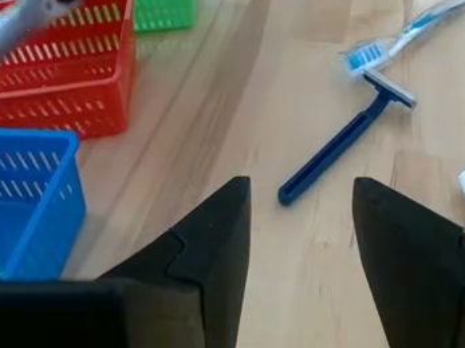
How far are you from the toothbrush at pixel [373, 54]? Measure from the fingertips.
23.1 centimetres
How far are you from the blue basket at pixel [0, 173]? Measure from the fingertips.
21.6 centimetres
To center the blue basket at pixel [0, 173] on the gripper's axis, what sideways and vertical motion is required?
left 16.4 centimetres; down 5.7 centimetres
